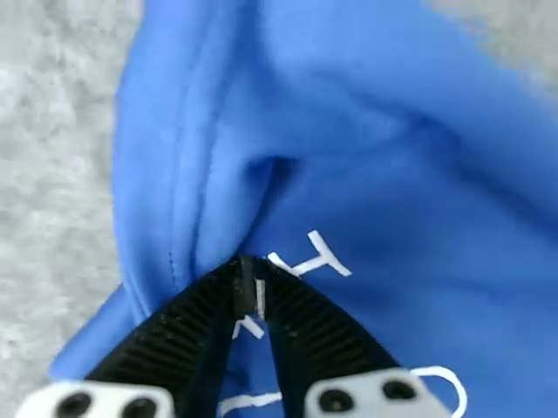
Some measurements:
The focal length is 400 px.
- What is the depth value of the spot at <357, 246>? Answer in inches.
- 5.1 inches
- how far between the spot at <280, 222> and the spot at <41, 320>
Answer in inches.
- 3.7 inches
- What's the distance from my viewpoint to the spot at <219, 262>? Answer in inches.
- 4.9 inches
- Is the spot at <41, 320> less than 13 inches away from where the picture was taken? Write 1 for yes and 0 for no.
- 1
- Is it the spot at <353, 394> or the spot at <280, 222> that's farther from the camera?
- the spot at <280, 222>
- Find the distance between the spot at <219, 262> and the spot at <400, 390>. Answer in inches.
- 2.6 inches
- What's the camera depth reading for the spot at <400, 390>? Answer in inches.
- 3.0 inches
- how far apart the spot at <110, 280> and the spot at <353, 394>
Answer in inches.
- 3.6 inches
